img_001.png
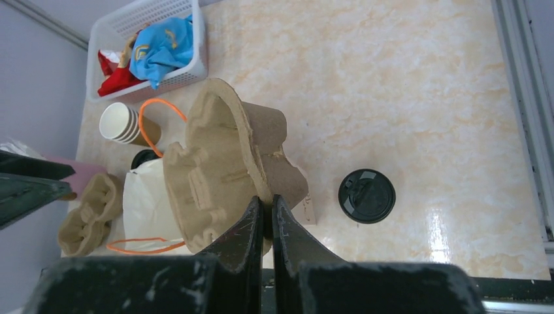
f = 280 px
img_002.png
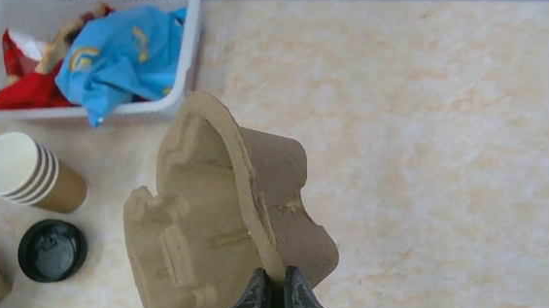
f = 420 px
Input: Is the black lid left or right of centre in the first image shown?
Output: Right.
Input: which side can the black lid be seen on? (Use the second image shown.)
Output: Left.
